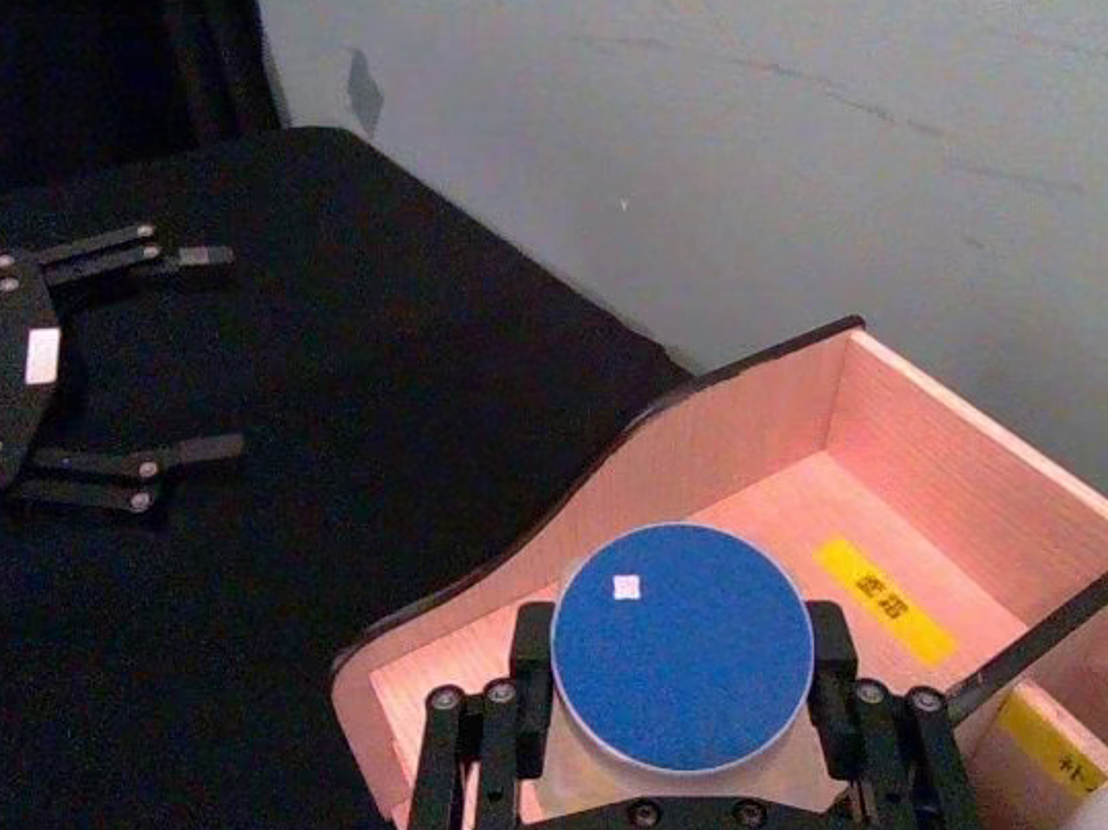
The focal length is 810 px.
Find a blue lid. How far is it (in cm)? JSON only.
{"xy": [681, 631], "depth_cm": 14.4}
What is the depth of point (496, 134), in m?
0.539
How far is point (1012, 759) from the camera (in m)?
0.187
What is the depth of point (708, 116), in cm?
37.9
